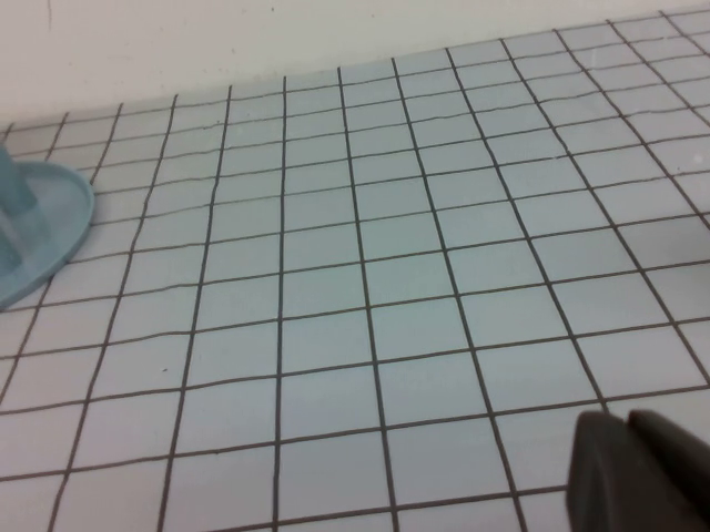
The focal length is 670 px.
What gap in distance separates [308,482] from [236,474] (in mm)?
30

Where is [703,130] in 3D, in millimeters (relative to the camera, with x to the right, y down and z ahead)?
(214, -87, 405)

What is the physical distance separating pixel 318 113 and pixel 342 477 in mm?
286

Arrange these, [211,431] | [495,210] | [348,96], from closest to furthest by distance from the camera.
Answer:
1. [211,431]
2. [495,210]
3. [348,96]

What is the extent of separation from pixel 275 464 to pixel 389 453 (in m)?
0.046

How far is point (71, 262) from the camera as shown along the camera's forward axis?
1.256ft

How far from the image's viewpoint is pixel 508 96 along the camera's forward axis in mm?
459

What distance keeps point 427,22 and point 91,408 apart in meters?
0.364

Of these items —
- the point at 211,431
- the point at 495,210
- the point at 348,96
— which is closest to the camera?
the point at 211,431

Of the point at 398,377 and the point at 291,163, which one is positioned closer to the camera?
the point at 398,377

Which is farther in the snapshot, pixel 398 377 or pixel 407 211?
pixel 407 211

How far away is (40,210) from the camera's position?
0.422 m

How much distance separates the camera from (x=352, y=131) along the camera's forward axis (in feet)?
1.478

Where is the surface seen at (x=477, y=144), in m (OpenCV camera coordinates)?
(0.082, -0.081, 0.421)

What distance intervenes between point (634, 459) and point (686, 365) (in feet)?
0.699

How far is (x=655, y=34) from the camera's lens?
0.500 meters

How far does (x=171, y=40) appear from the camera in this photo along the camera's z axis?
0.488 metres

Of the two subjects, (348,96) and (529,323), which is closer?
(529,323)

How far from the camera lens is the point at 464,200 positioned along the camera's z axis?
38.1cm

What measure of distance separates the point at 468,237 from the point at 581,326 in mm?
80

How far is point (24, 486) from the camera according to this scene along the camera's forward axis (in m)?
0.277

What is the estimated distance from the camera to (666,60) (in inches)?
18.53

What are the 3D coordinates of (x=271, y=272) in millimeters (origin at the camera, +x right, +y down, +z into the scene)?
(-40, -1, 355)
